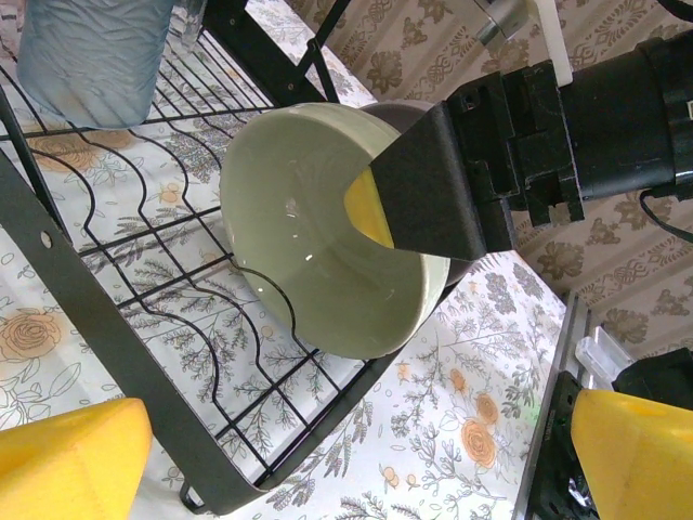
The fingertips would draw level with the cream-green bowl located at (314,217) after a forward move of 20.0 cm.
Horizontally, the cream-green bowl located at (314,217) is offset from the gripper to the left.
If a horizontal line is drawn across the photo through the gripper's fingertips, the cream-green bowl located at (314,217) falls above it.
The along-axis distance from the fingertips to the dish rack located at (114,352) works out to 8.6 cm.
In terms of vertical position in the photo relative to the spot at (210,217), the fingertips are further down.
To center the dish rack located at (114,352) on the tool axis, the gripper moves 11.1 cm left and 5.1 cm down.
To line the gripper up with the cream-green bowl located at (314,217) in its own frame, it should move 2.7 cm left and 2.6 cm down.
